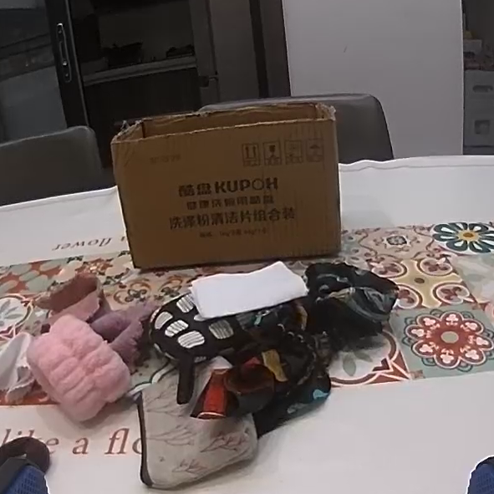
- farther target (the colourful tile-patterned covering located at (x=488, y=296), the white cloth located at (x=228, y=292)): colourful tile-patterned covering
